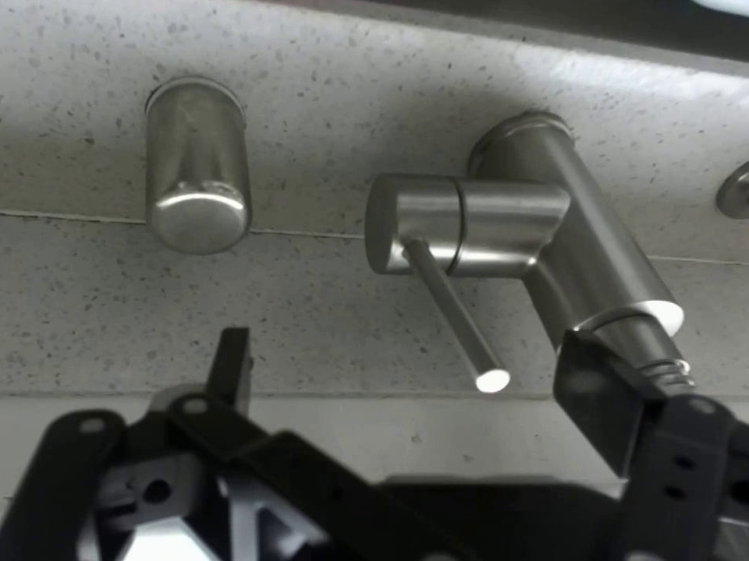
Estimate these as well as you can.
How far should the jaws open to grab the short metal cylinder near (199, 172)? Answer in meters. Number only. 0.041
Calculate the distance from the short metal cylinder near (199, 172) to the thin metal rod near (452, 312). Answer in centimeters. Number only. 10.7
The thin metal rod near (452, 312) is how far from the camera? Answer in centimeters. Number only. 19.6
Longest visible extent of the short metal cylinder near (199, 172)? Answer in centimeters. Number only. 7.9
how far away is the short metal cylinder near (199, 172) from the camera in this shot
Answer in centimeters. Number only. 21.9
